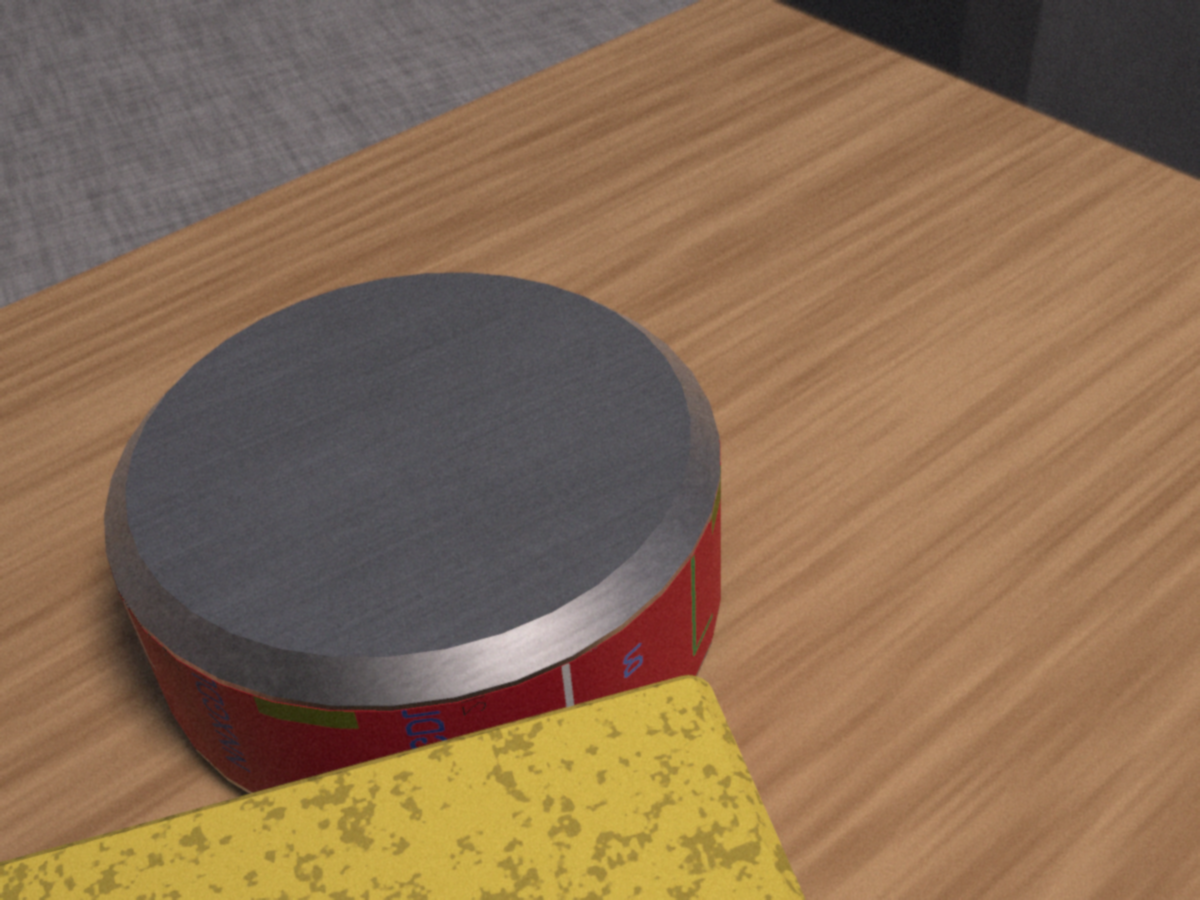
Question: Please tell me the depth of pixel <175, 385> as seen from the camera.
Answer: It's 200 millimeters away.

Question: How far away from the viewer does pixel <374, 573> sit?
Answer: The camera is 170 millimeters from pixel <374, 573>.

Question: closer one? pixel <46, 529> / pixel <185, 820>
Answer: Pixel <185, 820> is closest.

